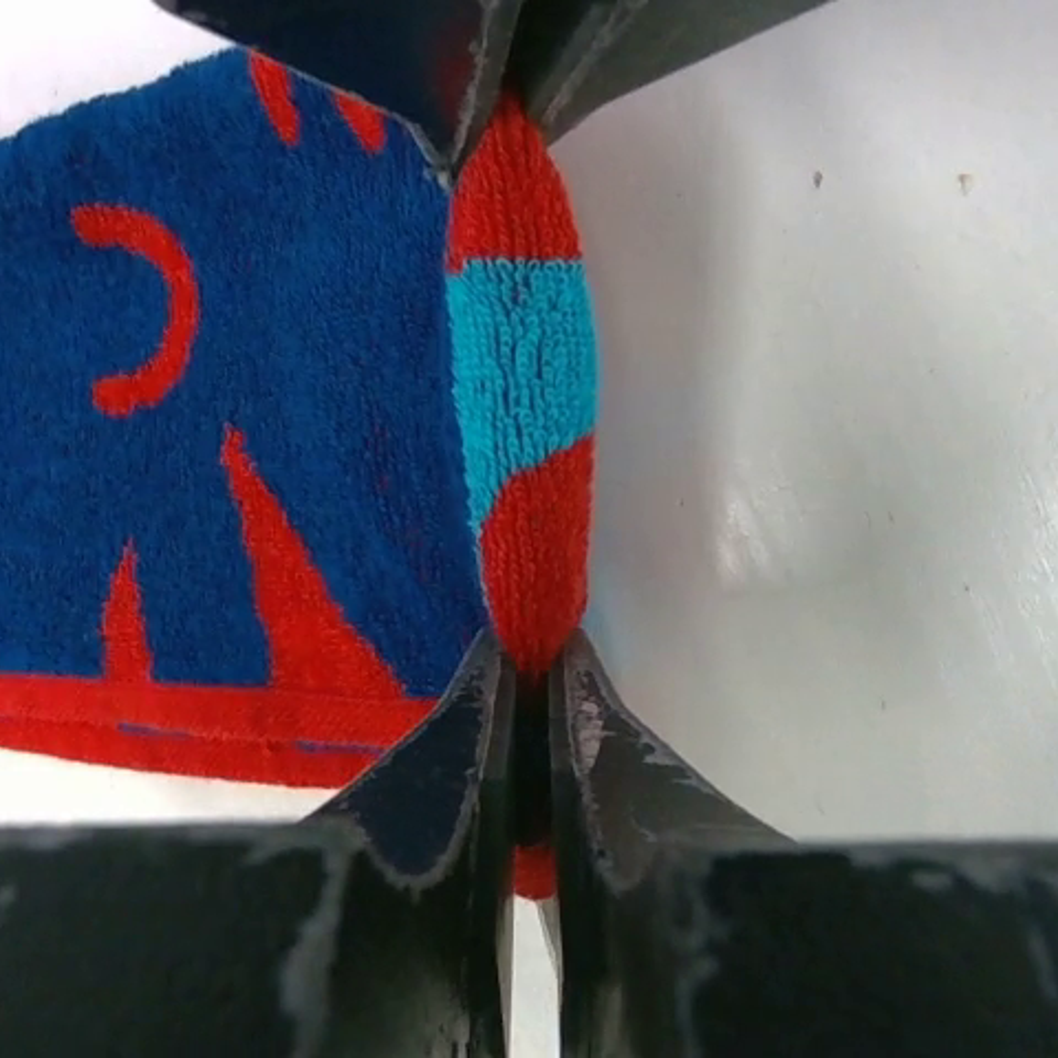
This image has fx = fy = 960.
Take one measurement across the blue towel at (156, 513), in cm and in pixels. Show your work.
Actual span: about 13.2 cm
Edges: (90, 102), (199, 774)
Apparent span = sqrt((199 - 90)^2 + (774 - 102)^2) = 681 px
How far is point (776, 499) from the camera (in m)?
0.15
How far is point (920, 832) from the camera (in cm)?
14.6
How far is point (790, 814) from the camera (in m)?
0.15
